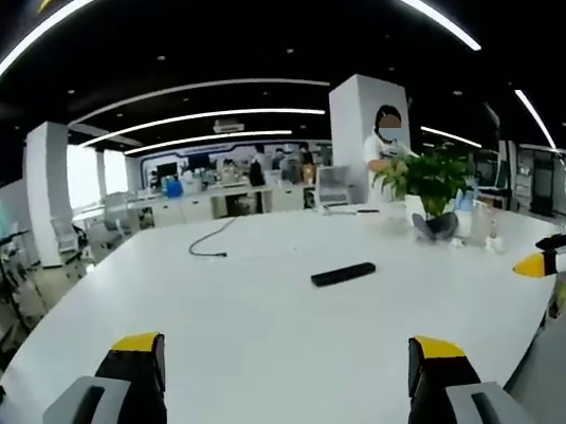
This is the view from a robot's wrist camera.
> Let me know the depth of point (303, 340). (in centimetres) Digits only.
27.2
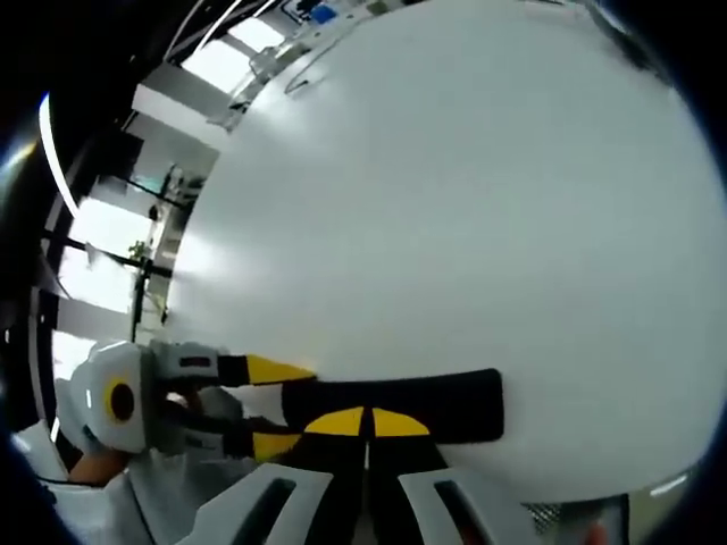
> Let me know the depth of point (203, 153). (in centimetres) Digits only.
301.0
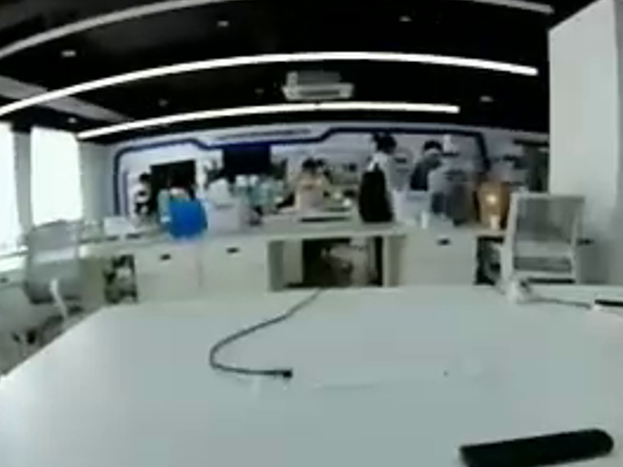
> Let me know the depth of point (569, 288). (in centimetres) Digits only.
111.5
